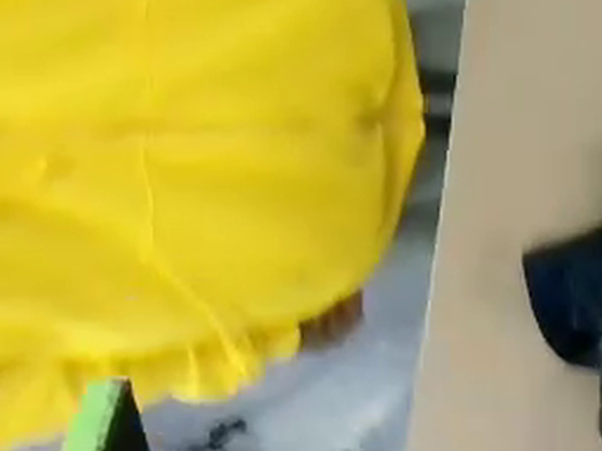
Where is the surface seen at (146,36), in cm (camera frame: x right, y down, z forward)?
(-10.2, -12.2, 54.2)

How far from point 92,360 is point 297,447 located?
4.396 ft

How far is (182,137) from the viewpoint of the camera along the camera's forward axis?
22.61 inches

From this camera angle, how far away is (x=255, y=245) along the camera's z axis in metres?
0.650

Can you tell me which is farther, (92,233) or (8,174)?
(92,233)

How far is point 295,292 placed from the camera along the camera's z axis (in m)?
0.718

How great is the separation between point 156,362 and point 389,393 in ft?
3.674

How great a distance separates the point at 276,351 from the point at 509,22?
367mm

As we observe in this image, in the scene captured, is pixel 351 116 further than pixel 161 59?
Yes

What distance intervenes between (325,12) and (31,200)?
28.4 cm

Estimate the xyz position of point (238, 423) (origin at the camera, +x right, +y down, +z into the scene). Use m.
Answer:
(-0.146, 0.453, 1.905)

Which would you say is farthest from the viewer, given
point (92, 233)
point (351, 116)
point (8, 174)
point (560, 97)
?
point (351, 116)

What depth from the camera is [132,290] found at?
57.6 centimetres

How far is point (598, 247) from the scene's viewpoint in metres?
0.528

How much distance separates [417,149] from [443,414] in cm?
26.4

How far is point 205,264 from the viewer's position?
619 mm

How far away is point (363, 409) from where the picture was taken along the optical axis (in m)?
1.758

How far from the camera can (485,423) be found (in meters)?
0.662

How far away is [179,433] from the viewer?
6.698ft

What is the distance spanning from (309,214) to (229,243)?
89mm

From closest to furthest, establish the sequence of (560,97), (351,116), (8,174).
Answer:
(8,174), (560,97), (351,116)

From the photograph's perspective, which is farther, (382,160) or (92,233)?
(382,160)

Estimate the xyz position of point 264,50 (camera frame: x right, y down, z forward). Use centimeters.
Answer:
(-2.8, -12.7, 61.1)
